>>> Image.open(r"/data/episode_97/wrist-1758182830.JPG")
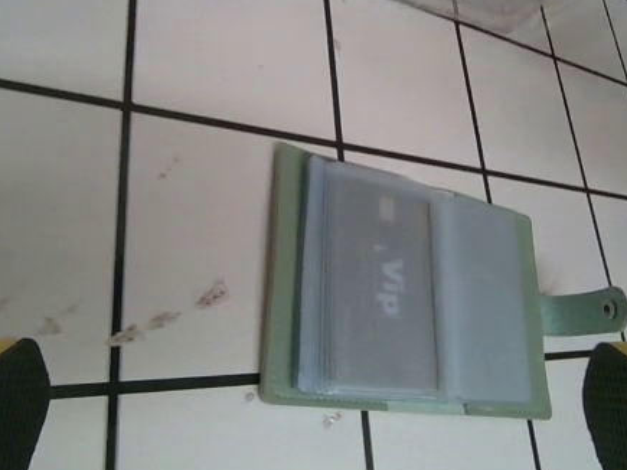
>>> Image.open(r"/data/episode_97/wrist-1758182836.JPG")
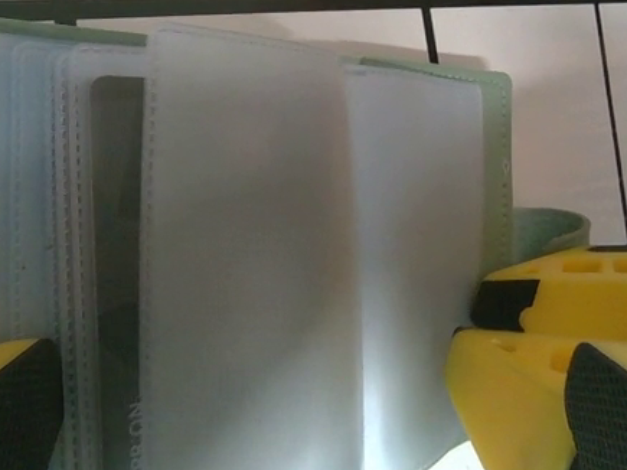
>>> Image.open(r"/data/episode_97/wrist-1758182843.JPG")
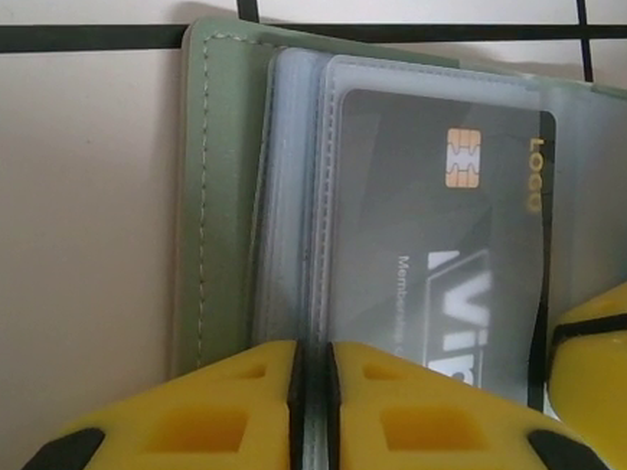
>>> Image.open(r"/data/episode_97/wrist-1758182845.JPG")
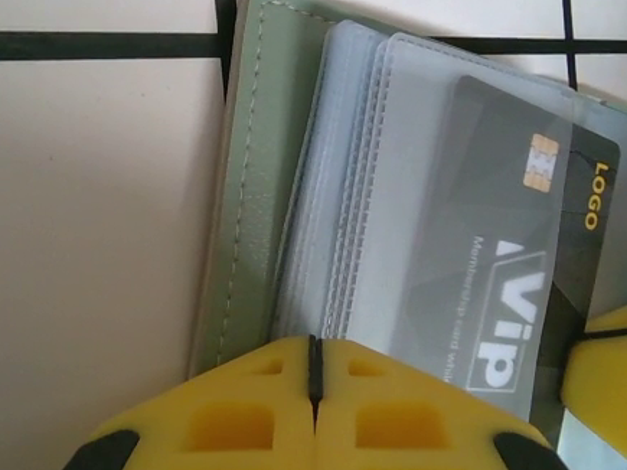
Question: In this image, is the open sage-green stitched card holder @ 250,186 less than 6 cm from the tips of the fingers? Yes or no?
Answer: Yes.

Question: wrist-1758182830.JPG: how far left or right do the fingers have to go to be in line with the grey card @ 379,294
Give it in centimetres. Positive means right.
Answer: +2.8

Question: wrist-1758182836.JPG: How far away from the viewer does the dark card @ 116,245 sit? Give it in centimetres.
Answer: 10.2

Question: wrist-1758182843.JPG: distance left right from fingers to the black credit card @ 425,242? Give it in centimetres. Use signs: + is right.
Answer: +2.0

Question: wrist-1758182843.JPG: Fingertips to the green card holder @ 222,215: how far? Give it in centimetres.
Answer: 2.9

